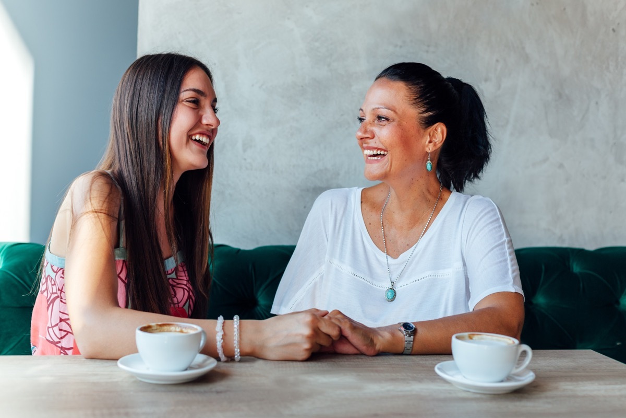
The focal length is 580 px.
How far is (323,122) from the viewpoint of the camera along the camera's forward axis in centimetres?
218

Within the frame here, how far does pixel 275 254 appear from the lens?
6.36 feet

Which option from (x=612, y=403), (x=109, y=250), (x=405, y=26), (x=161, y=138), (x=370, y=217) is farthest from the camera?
(x=405, y=26)

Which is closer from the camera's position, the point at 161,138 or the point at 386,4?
the point at 161,138

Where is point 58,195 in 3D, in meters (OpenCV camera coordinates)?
(-0.90, -0.05, 2.07)

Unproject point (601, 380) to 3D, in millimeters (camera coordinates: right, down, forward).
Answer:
(490, 291, 992)

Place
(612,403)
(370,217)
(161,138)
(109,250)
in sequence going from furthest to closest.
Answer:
(370,217)
(161,138)
(109,250)
(612,403)

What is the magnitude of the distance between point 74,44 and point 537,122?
174cm

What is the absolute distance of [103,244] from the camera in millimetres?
1192

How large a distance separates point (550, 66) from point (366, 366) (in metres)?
1.67

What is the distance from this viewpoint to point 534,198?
7.39 ft

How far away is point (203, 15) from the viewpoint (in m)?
2.12

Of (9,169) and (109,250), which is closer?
(109,250)

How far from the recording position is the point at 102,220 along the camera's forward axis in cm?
123

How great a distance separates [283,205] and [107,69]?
80 cm

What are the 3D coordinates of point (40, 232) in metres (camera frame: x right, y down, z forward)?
(-0.97, 0.08, 2.09)

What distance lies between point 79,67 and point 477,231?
149 centimetres

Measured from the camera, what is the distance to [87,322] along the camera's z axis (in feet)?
3.58

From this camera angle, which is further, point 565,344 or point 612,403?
point 565,344

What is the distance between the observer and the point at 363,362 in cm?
109

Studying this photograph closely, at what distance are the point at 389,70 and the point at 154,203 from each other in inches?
34.5

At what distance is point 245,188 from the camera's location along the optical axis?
2.16 metres

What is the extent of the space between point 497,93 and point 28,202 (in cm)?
176
